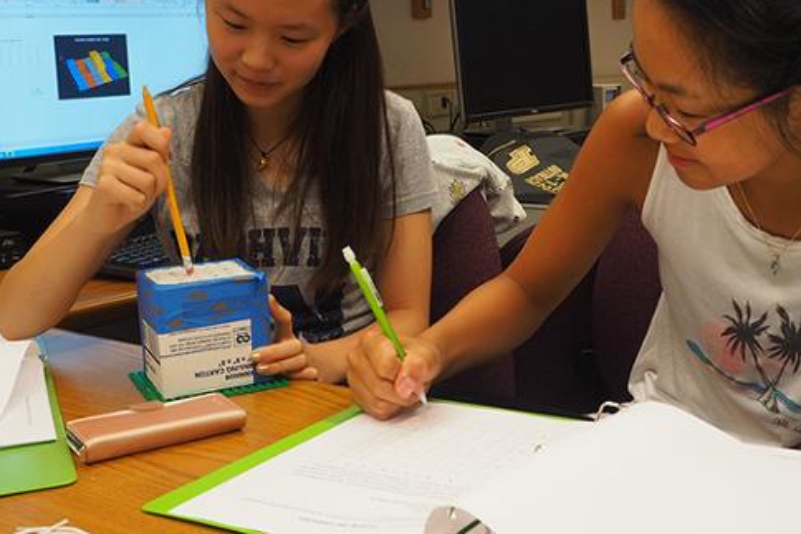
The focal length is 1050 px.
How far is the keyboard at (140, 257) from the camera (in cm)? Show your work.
Endpoints: (97, 274), (165, 246)
Physical size ≈ 10.9 cm
Apparent size = √((165 - 97)² + (274 - 246)²) = 74 px
Depth = focal length · physical size / apparent size = 1050 · 10.9 / 74 = 154.7 cm
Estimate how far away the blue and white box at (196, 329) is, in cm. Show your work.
Endpoints: (204, 262), (204, 393)
Physical size ≈ 12.1 cm
Apparent size = 393 - 262 = 131 px
Depth = focal length · physical size / apparent size = 1050 · 12.1 / 131 = 97.0 cm
